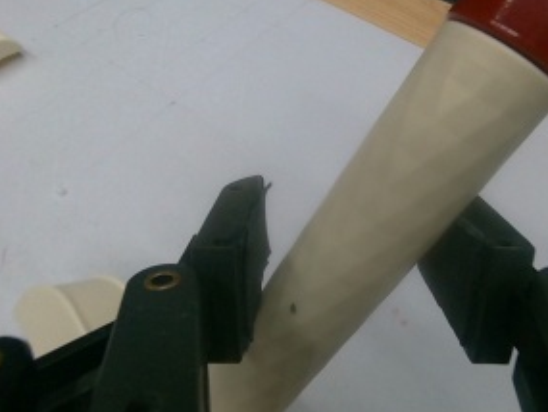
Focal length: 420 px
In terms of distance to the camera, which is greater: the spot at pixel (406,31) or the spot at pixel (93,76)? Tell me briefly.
The spot at pixel (406,31), by depth.

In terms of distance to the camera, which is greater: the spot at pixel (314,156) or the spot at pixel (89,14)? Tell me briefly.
The spot at pixel (89,14), by depth.

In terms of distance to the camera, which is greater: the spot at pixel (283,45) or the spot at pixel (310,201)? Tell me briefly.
The spot at pixel (283,45), by depth.

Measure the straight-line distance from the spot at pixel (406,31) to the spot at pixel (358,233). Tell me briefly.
Around 0.312 m.

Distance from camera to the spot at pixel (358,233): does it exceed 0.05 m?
yes

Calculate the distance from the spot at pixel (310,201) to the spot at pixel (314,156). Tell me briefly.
Just about 0.031 m.

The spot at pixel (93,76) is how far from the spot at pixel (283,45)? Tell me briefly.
About 0.130 m.

